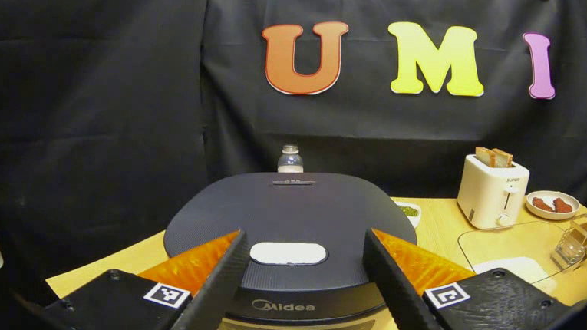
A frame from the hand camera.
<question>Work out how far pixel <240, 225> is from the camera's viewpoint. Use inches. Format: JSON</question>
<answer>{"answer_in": 7.3}</answer>
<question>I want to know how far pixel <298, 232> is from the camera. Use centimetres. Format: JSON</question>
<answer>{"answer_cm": 17.7}</answer>
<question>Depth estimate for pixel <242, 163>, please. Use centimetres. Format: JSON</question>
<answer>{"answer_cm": 89.3}</answer>
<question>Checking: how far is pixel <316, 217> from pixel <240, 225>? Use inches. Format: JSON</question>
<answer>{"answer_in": 2.4}</answer>
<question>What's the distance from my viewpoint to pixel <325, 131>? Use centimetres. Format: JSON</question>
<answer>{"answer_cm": 74.0}</answer>
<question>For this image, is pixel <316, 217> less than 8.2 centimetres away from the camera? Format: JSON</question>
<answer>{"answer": false}</answer>
